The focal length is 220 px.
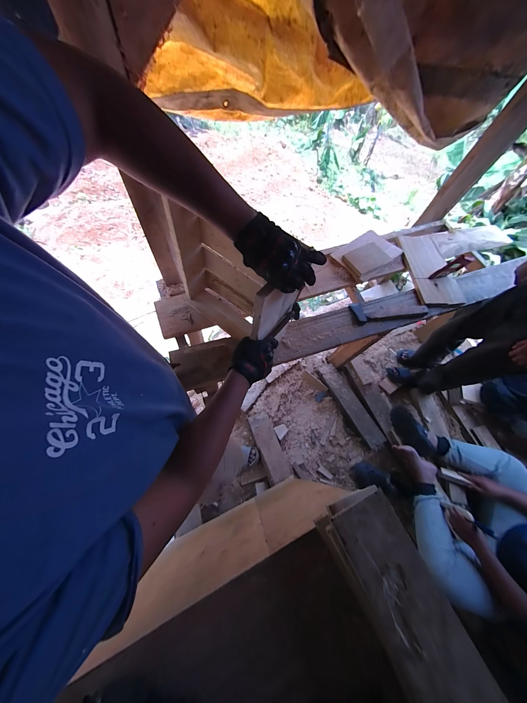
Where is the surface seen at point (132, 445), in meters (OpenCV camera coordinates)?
(-0.167, 0.120, 0.284)

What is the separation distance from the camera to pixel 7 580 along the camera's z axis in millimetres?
148

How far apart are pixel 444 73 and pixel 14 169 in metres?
1.39

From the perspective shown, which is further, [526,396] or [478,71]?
[526,396]

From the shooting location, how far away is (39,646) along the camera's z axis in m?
0.16

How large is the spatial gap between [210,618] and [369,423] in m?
1.28

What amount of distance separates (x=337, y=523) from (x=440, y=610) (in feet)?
0.50

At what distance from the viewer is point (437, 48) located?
831 mm

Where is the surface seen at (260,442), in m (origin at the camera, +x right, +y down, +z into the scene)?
(-0.016, 0.505, 1.240)

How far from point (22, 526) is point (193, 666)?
0.34 metres

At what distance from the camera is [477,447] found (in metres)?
1.28

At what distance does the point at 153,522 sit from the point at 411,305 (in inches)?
45.30

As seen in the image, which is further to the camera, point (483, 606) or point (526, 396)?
point (526, 396)

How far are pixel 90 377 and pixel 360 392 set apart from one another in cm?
148.4

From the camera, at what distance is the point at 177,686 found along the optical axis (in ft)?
0.94

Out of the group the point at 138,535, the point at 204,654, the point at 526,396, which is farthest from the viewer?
the point at 526,396

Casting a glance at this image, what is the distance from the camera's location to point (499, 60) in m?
0.78

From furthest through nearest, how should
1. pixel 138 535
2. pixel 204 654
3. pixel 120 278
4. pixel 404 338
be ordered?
pixel 120 278
pixel 404 338
pixel 204 654
pixel 138 535

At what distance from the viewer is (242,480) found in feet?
3.96

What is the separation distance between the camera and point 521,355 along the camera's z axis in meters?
0.85

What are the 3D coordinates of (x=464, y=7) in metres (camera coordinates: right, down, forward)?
(0.686, -1.172, 0.760)

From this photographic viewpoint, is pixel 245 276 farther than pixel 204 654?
Yes

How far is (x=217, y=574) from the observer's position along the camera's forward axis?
40.3 cm
